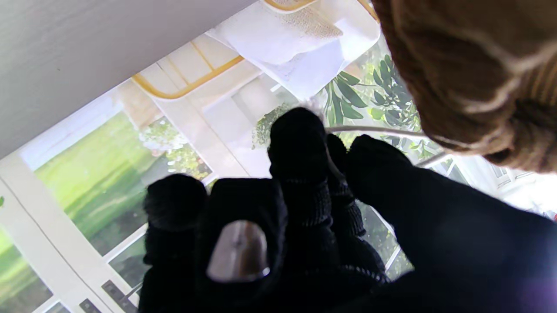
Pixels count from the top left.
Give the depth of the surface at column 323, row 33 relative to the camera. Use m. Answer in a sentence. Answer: The range from the camera to the surface at column 323, row 33 is 0.510 metres.
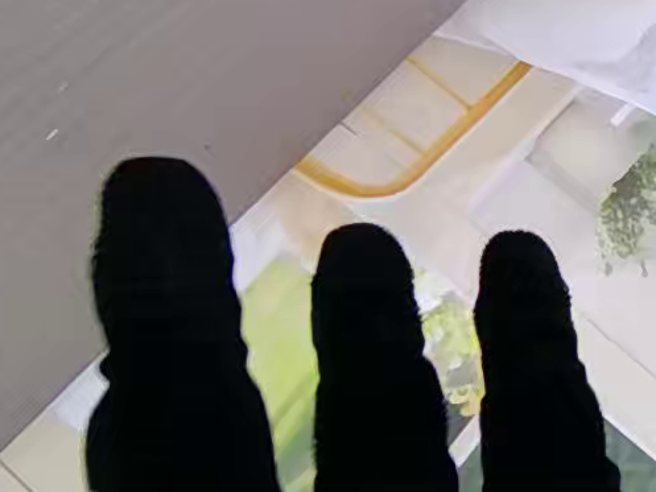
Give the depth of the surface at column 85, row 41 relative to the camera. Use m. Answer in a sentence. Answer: The range from the camera to the surface at column 85, row 41 is 0.262 metres.
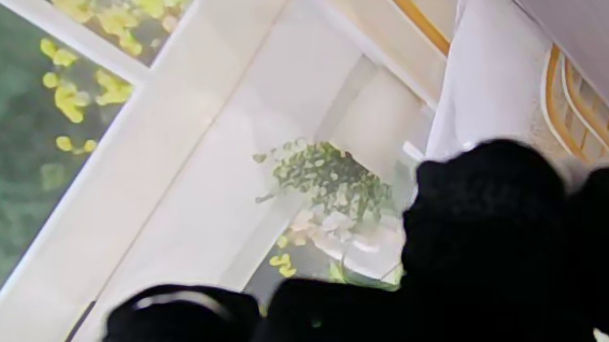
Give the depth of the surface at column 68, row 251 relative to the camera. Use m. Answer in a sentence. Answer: The range from the camera to the surface at column 68, row 251 is 0.349 metres.
